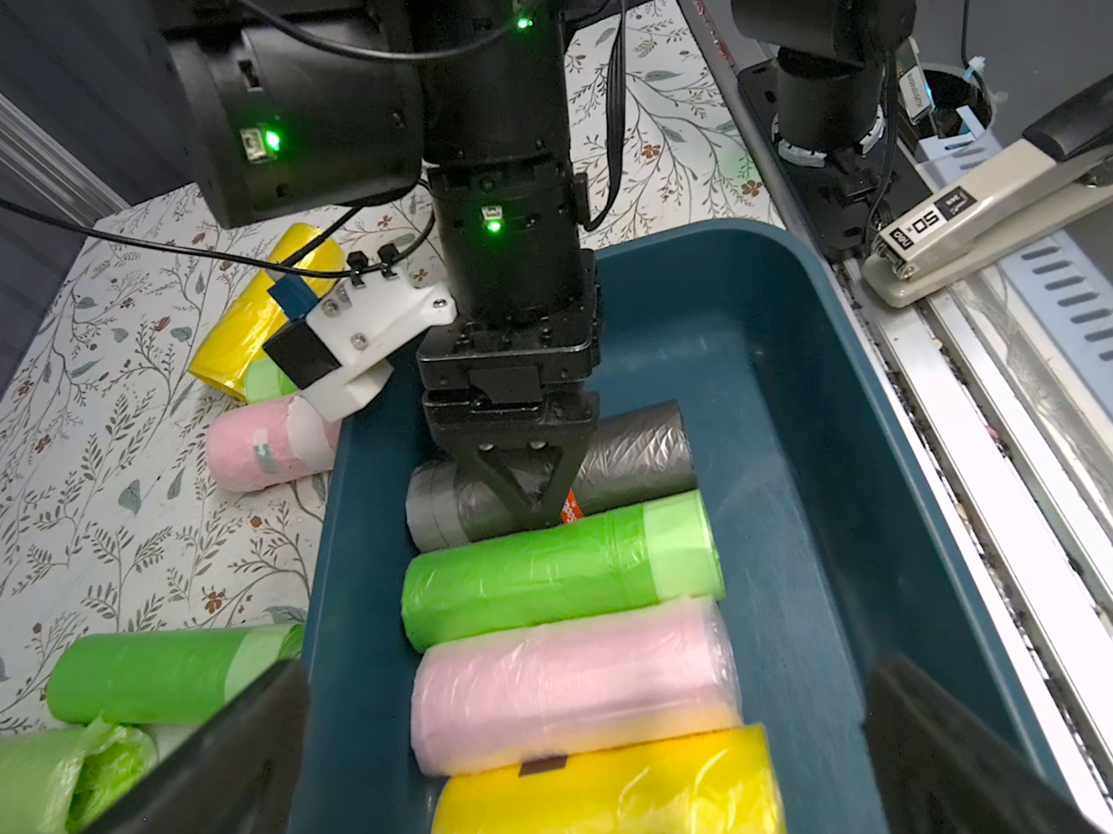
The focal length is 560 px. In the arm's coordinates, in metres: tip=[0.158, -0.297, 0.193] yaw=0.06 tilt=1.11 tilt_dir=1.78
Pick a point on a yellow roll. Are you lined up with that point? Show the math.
Yellow roll: at (680, 800)
Where the gripper would land if lowered straight down: (700, 739)
Error right in the picture ≈ -0.008 m
Error up in the picture ≈ -0.017 m
Picture right, in the arm's axes = (cos(yaw), sin(yaw)) = (cos(0.06), sin(0.06)) = (0.998, 0.060)
Picture up, in the arm's axes = (-sin(yaw), cos(yaw)) = (-0.060, 0.998)
Move = error right × picture right + error up × picture up = -0.008 × (0.998, 0.060) + (-0.017) × (-0.060, 0.998) = (-0.007, -0.017) m
Goal = tip + move = (0.158, -0.297) + (-0.007, -0.017) = (0.151, -0.314) m
Distance to move = √((-0.007)² + (-0.017)²) = 0.018 m
Lined up (within 0.02 m)? 0.018 < 0.02, so yes
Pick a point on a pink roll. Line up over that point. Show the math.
Pink roll: at (624, 678)
Where the gripper would land if lowered straight down: (700, 739)
Error right in the picture ≈ -0.024 m
Error up in the picture ≈ 0.017 m
Picture right, in the arm's axes = (cos(yaw), sin(yaw)) = (cos(0.06), sin(0.06)) = (0.998, 0.060)
Picture up, in the arm's axes = (-sin(yaw), cos(yaw)) = (-0.060, 0.998)
Move = error right × picture right + error up × picture up = -0.024 × (0.998, 0.060) + 0.017 × (-0.060, 0.998) = (-0.025, 0.016) m
Goal = tip + move = (0.158, -0.297) + (-0.025, 0.016) = (0.133, -0.281) m
Distance to move = √((-0.025)² + 0.016²) = 0.030 m
Lined up before moving (within 0.02 m)? 0.030 ≥ 0.02, so no
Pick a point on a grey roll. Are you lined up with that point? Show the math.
Grey roll: at (635, 462)
Where the gripper would land if lowered straight down: (700, 739)
Error right in the picture ≈ -0.018 m
Error up in the picture ≈ 0.105 m
Picture right, in the arm's axes = (cos(yaw), sin(yaw)) = (cos(0.06), sin(0.06)) = (0.998, 0.060)
Picture up, in the arm's axes = (-sin(yaw), cos(yaw)) = (-0.060, 0.998)
Move = error right × picture right + error up × picture up = -0.018 × (0.998, 0.060) + 0.105 × (-0.060, 0.998) = (-0.024, 0.104) m
Goal = tip + move = (0.158, -0.297) + (-0.024, 0.104) = (0.134, -0.193) m
Distance to move = √((-0.024)² + 0.104²) = 0.107 m
Lined up (within 0.02 m)? 0.107 ≥ 0.02, so no
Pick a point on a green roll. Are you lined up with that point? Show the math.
Green roll: at (635, 556)
Where the gripper would land if lowered straight down: (700, 739)
Error right in the picture ≈ -0.019 m
Error up in the picture ≈ 0.062 m
Picture right, in the arm's axes = (cos(yaw), sin(yaw)) = (cos(0.06), sin(0.06)) = (0.998, 0.060)
Picture up, in the arm's axes = (-sin(yaw), cos(yaw)) = (-0.060, 0.998)
Move = error right × picture right + error up × picture up = -0.019 × (0.998, 0.060) + 0.062 × (-0.060, 0.998) = (-0.023, 0.061) m
Goal = tip + move = (0.158, -0.297) + (-0.023, 0.061) = (0.135, -0.236) m
Distance to move = √((-0.023)² + 0.061²) = 0.065 m
Lined up (within 0.02 m)? 0.065 ≥ 0.02, so no
